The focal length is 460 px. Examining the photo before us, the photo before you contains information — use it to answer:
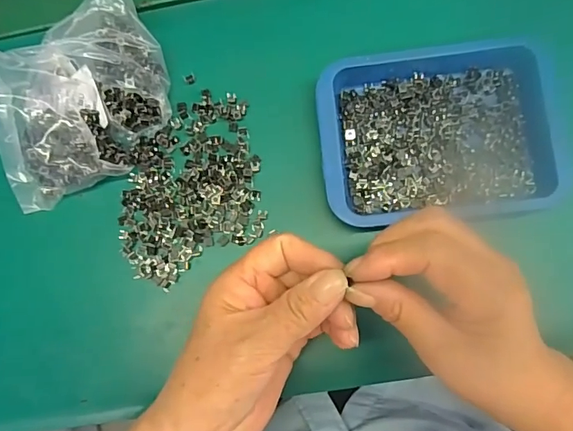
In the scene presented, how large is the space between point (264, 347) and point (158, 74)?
0.23m

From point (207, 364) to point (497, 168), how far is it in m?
0.23

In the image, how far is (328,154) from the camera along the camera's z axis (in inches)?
12.45

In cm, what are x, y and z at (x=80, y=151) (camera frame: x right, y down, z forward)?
(-14.7, -4.5, 33.0)

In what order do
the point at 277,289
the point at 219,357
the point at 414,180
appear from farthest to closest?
the point at 414,180 → the point at 277,289 → the point at 219,357

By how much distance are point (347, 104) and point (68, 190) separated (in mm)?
211

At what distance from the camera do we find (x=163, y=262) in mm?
330

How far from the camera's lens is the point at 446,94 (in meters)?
0.34

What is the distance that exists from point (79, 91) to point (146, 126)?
0.169 feet

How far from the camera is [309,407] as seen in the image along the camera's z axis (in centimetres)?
41.4

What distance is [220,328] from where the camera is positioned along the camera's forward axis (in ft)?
0.73

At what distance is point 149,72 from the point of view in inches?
13.60

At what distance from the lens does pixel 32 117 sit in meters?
0.31

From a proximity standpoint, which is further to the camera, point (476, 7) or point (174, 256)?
point (476, 7)

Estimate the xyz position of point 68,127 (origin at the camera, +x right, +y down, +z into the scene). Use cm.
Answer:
(-15.3, -6.1, 32.5)

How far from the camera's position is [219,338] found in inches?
8.70

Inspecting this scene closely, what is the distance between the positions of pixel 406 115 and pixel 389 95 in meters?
0.02

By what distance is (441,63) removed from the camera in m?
0.34

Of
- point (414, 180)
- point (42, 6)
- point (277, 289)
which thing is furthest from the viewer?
point (42, 6)

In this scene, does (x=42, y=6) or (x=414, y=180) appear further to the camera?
(x=42, y=6)

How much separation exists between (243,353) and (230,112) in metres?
0.19

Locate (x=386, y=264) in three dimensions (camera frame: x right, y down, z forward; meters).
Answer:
(0.047, 0.023, 0.218)

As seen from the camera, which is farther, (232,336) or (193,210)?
(193,210)
